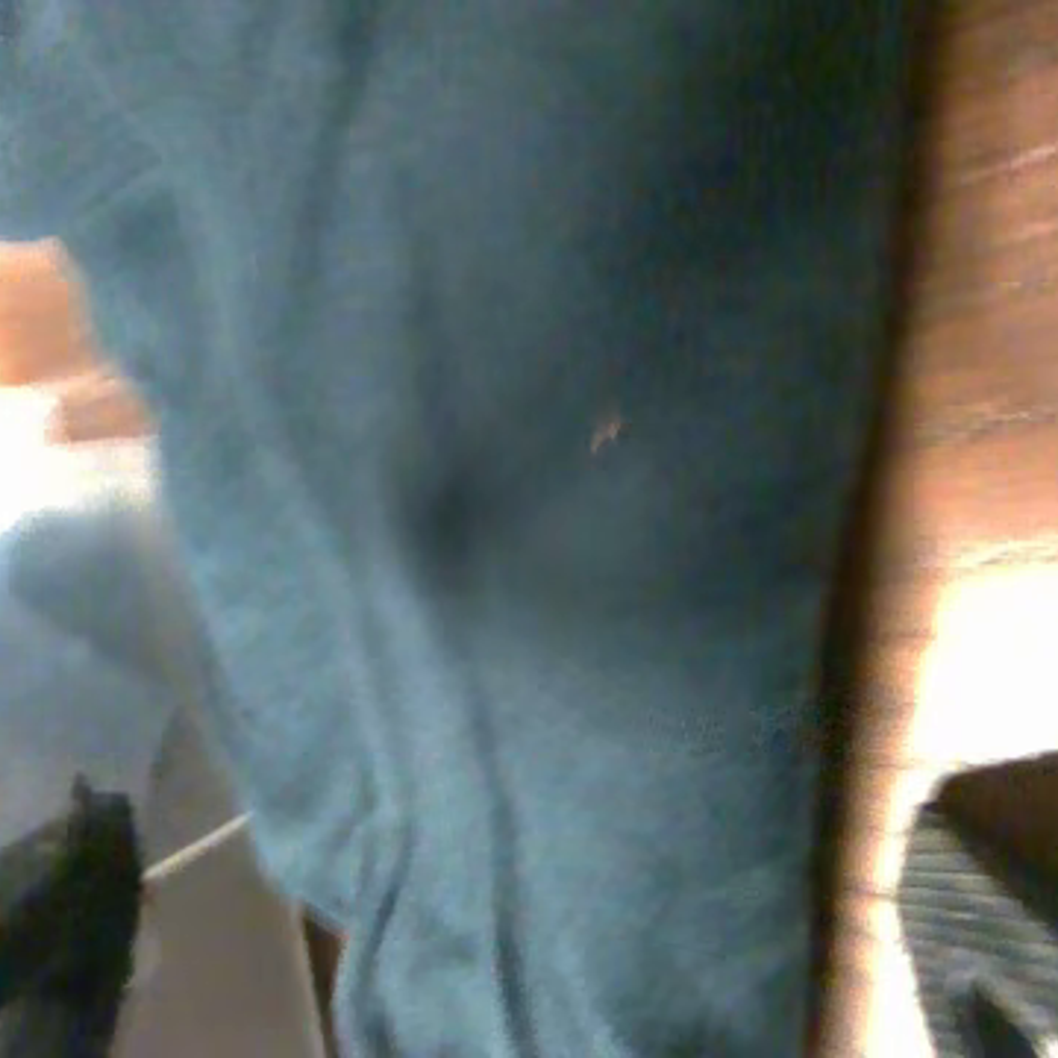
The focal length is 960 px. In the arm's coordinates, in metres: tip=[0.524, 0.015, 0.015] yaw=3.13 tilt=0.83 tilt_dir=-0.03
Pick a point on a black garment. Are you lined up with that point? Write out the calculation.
Black garment: at (474, 236)
Spot straight below the gripper: (654, 791)
Error right in the image ≈ -0.023 m
Error up in the image ≈ 0.059 m
Image right, in the arm's axes = (cos(yaw), sin(yaw)) = (cos(3.13), sin(3.13)) = (-1.000, 0.012)
Image up, in the arm's axes = (-sin(yaw), cos(yaw)) = (-0.012, -1.000)
Move = error right × image right + error up × image up = -0.023 × (-1.000, 0.012) + 0.059 × (-0.012, -1.000) = (0.022, -0.059) m
Goal = tip + move = (0.524, 0.015) + (0.022, -0.059) = (0.546, -0.044) m
Length of the move = √(0.022² + (-0.059)²) = 0.063 m
Lined up (within 0.02 m)? 0.063 ≥ 0.02, so no
